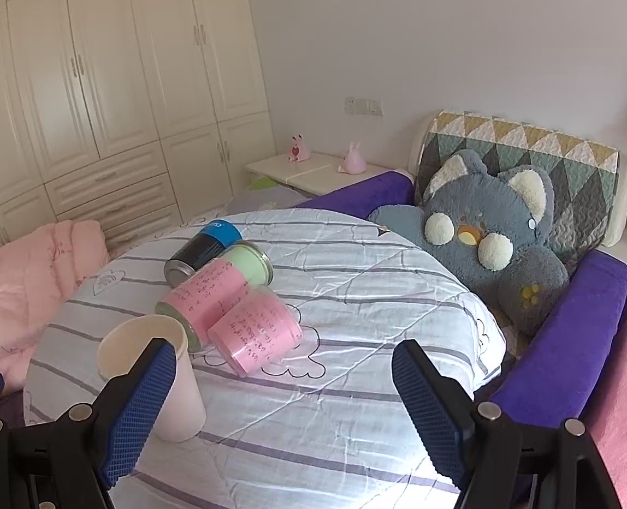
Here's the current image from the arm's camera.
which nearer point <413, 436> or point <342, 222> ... Point <413, 436>.
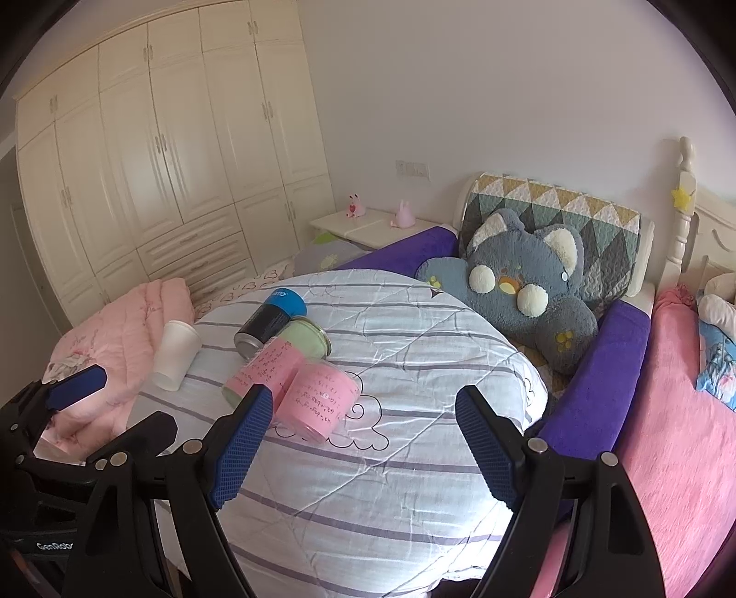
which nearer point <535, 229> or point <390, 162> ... Point <535, 229>.
